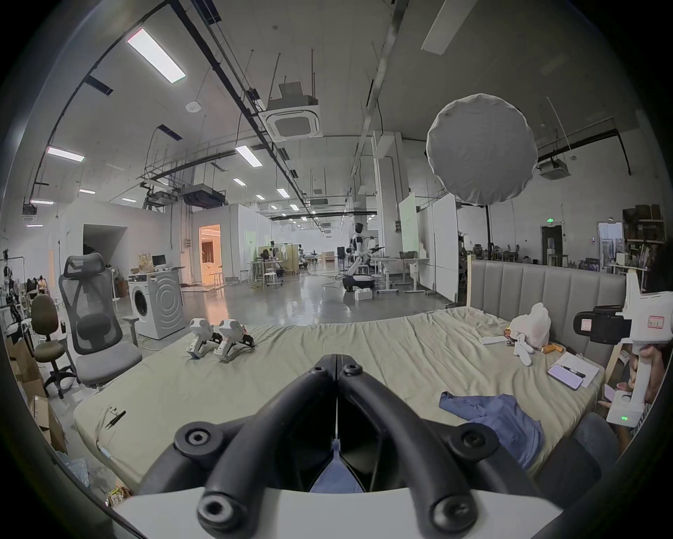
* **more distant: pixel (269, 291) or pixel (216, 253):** pixel (216, 253)
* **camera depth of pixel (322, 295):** 4.39 m
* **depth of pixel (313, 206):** 7.78 m
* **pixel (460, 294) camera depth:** 2.96 m
